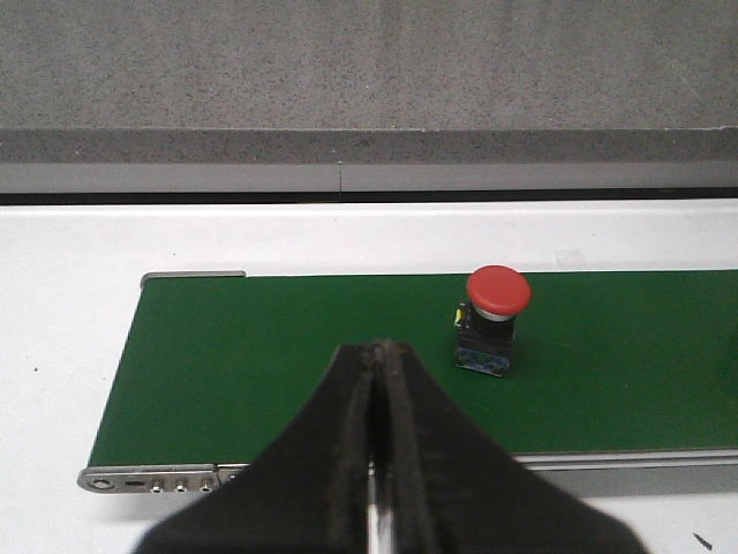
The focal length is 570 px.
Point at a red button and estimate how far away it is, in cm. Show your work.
Position in the image: (498, 289)
Opposite edges: (467, 290), (531, 290)
Size in pixels = 531 - 467 = 64 px
True size ≈ 4.0 cm
Depth = focal length * true size / size in pixels = 570 * 4.0 / 64 = 35.6 cm
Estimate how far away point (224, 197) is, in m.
0.606
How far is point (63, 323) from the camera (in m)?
0.487
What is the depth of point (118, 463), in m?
0.338
